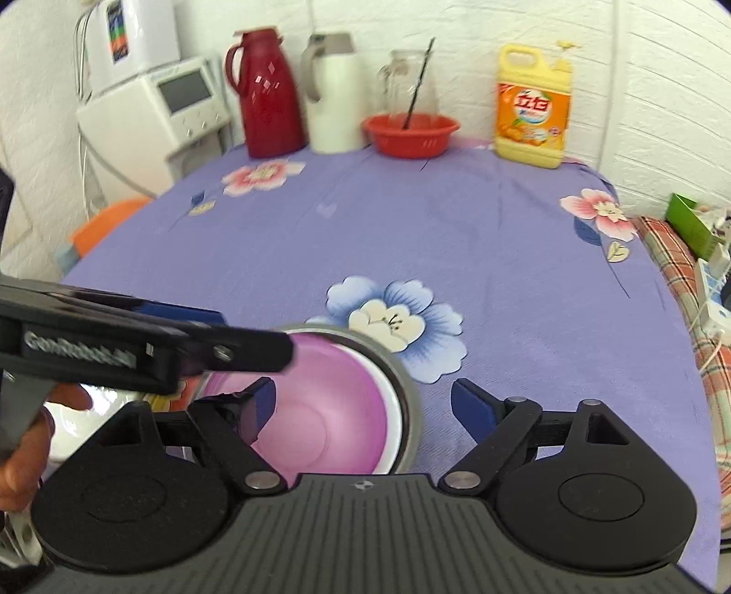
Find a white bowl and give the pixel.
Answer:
[392, 411]

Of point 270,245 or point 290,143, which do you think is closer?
point 270,245

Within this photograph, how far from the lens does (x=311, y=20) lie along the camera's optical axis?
0.58m

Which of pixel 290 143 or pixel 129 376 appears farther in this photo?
pixel 290 143

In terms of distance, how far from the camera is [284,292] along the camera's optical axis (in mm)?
330

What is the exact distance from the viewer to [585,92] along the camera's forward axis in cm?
50.4

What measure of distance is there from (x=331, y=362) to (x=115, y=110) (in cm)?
89.1

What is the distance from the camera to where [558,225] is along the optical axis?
1.278ft

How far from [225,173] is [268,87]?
202mm

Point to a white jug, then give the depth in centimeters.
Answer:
[333, 95], 55.8 centimeters

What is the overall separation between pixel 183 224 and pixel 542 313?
1.630 feet

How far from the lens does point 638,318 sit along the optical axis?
0.26 metres

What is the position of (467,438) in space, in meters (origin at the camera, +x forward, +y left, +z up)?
(0.205, -0.067, -0.093)

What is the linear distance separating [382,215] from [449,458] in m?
0.31

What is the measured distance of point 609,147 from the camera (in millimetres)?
553

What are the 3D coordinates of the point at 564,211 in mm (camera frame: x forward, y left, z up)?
(416, -284, 122)

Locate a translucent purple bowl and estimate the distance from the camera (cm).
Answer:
(329,402), 18.7 cm

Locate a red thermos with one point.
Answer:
(267, 95)

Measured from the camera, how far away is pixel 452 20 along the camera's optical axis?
0.51 m

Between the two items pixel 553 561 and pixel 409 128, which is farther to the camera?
pixel 409 128

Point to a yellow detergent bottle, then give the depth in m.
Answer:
(532, 109), 0.492 m

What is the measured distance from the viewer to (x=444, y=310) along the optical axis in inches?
11.62

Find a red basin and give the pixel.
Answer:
[411, 133]
